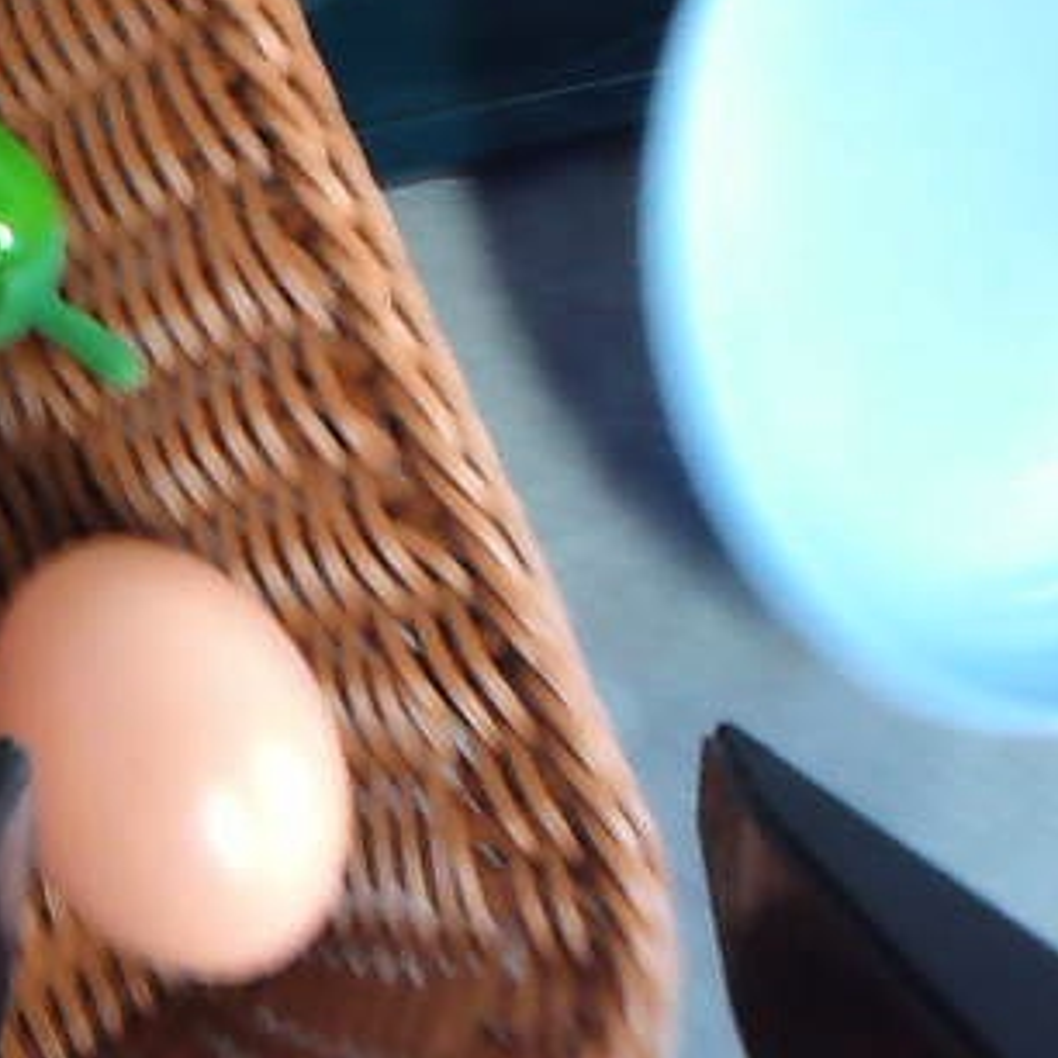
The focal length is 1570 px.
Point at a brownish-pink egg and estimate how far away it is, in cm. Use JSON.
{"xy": [164, 707], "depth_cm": 20.3}
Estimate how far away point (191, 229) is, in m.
0.23
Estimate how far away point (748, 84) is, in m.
0.32
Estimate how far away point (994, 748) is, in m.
0.36
